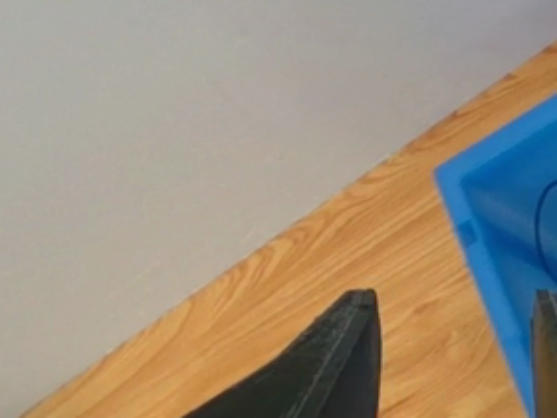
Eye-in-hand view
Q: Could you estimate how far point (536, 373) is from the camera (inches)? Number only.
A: 4.9
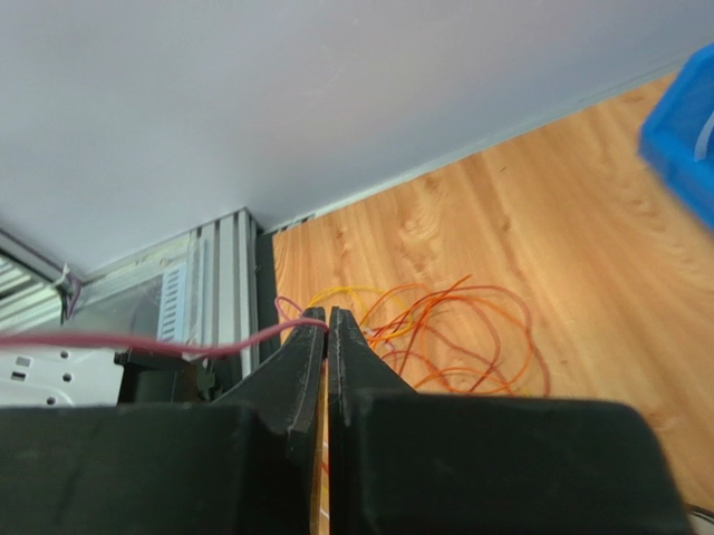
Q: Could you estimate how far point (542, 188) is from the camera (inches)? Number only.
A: 19.6
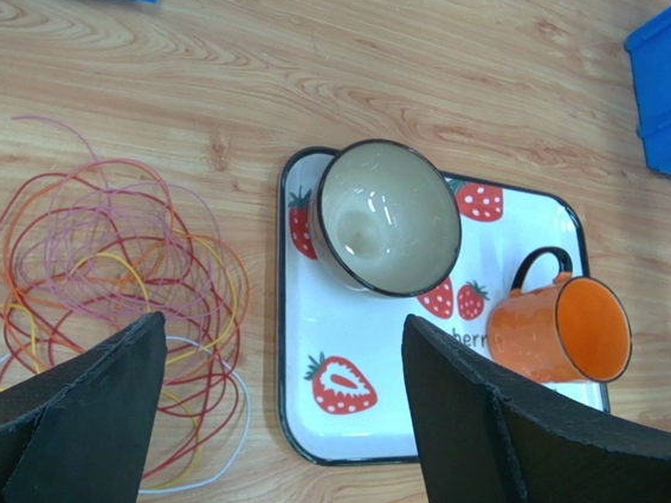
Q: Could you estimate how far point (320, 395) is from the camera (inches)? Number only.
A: 16.1
